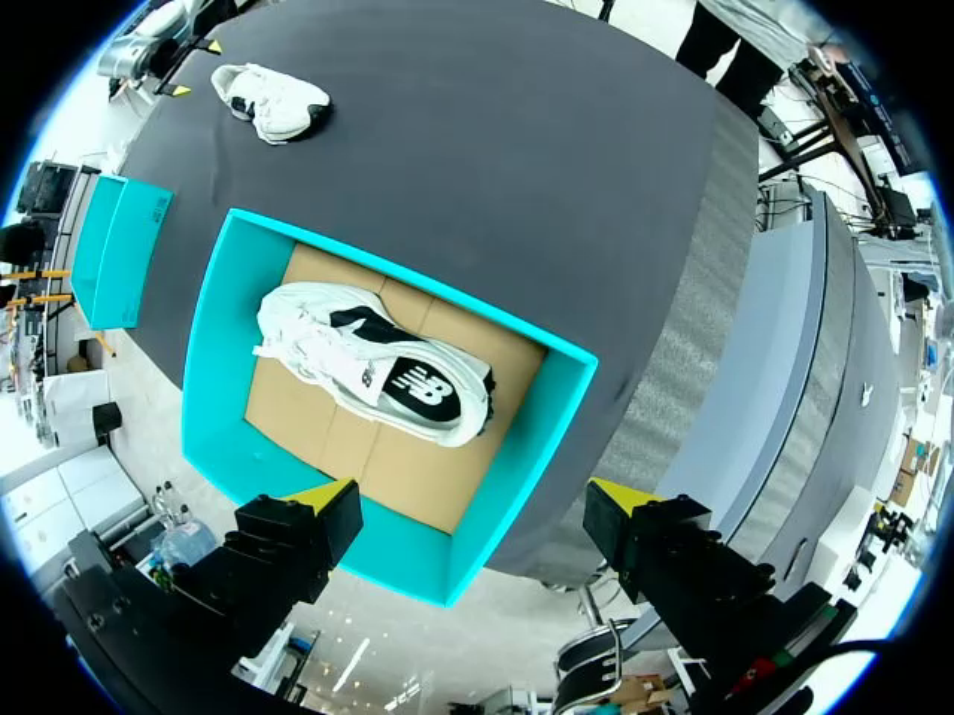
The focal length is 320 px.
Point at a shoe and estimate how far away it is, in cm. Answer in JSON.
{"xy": [333, 334], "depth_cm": 26.7}
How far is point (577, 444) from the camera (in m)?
0.381
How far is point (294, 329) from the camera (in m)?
0.273
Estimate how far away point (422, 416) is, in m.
0.319
